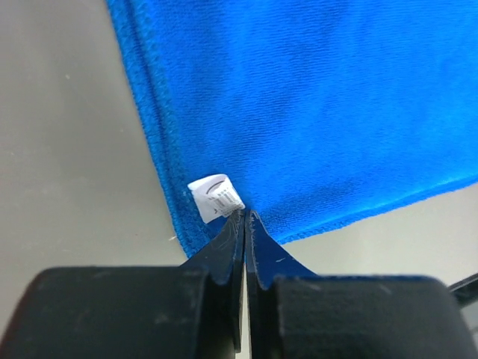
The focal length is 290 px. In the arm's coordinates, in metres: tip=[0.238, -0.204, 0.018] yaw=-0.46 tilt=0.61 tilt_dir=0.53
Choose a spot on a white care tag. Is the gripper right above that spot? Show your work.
White care tag: pixel (214, 194)
Going straight down, the gripper lands at: (241, 213)
Gap right in the image: about -0.015 m
Gap up in the image: about 0.016 m
Image right, in the arm's axes = (cos(yaw), sin(yaw)) = (cos(-0.46), sin(-0.46)) = (0.896, -0.444)
Image up, in the arm's axes = (-sin(yaw), cos(yaw)) = (0.444, 0.896)
Move = gap right * image right + gap up * image up = -0.015 * (0.896, -0.444) + 0.016 * (0.444, 0.896) = (-0.006, 0.021) m
Target = tip + move = (0.238, -0.204) + (-0.006, 0.021) = (0.232, -0.183) m
Distance to move = sqrt((-0.006)^2 + 0.021^2) = 0.022 m
Lined up (within 0.02 m)? 0.022 >= 0.02, so no
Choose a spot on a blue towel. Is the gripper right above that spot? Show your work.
Blue towel: pixel (334, 108)
Going straight down, the gripper lands at: (241, 213)
Gap right in the image: about 0.046 m
Gap up in the image: about 0.053 m
Image right, in the arm's axes = (cos(yaw), sin(yaw)) = (cos(-0.46), sin(-0.46)) = (0.896, -0.444)
Image up, in the arm's axes = (-sin(yaw), cos(yaw)) = (0.444, 0.896)
Move = gap right * image right + gap up * image up = 0.046 * (0.896, -0.444) + 0.053 * (0.444, 0.896) = (0.065, 0.027) m
Target = tip + move = (0.238, -0.204) + (0.065, 0.027) = (0.303, -0.177) m
Distance to move = sqrt(0.065^2 + 0.027^2) = 0.070 m
Lined up (within 0.02 m)? 0.070 >= 0.02, so no
